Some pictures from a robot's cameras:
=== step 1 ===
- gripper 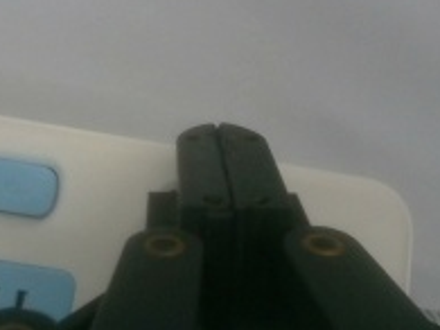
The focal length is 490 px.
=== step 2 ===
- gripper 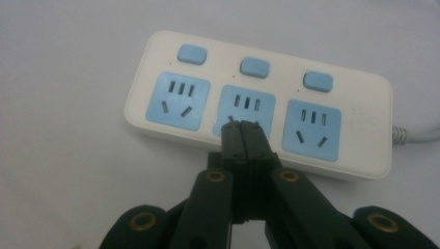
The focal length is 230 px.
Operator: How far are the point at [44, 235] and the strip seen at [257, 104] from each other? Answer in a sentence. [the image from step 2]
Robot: The point at [44, 235] and the strip seen at [257, 104] sit about 16.2 cm from each other.
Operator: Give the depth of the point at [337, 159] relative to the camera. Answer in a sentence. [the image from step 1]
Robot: The z-distance from the camera to the point at [337, 159] is 15.2 cm.
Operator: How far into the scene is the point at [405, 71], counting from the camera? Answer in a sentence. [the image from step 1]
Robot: Along the camera's viewing axis, the point at [405, 71] is 16.0 cm out.
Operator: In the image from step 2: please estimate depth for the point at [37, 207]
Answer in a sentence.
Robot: The point at [37, 207] is at a depth of 15.0 cm.
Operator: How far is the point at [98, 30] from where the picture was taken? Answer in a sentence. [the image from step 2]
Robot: The estimated depth of the point at [98, 30] from the camera is 18.6 cm.
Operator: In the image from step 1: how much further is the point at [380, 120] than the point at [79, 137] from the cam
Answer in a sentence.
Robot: Along the optical axis, the point at [380, 120] lies beyond the point at [79, 137] by 4.7 cm.
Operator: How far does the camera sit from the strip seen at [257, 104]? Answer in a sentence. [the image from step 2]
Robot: The strip seen at [257, 104] sits 14.1 cm from the camera.
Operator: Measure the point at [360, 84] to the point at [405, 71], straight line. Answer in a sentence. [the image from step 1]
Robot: The actual distance between the point at [360, 84] and the point at [405, 71] is close to 1.6 cm.
